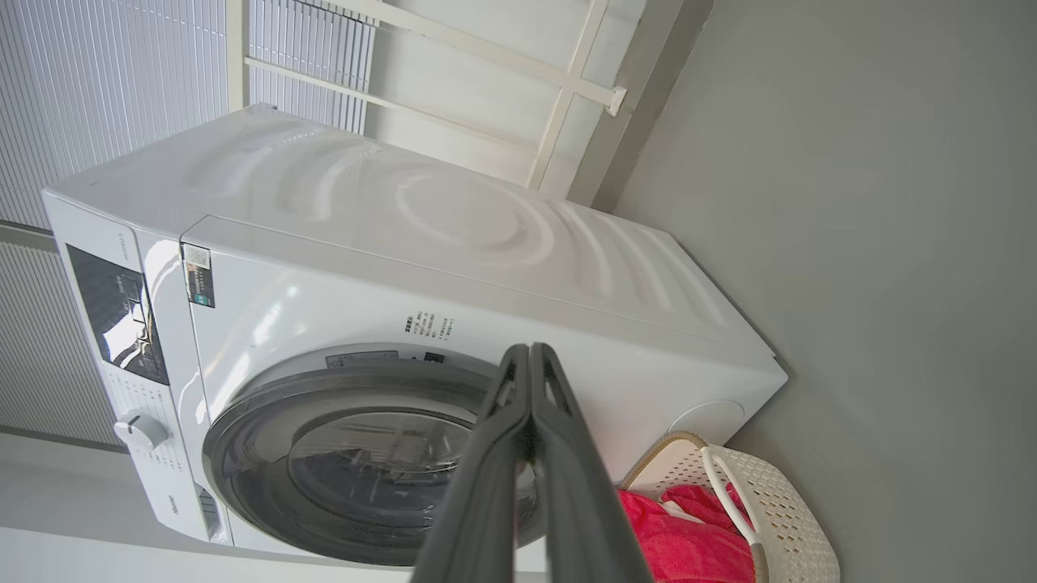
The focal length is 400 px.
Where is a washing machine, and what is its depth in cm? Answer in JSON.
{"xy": [314, 276], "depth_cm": 37.4}
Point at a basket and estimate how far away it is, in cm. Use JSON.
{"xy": [794, 557], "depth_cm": 37.7}
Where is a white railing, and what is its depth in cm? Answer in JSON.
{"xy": [573, 86], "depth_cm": 107.6}
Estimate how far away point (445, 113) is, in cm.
116.1
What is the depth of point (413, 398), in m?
0.408
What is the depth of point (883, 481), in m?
0.376
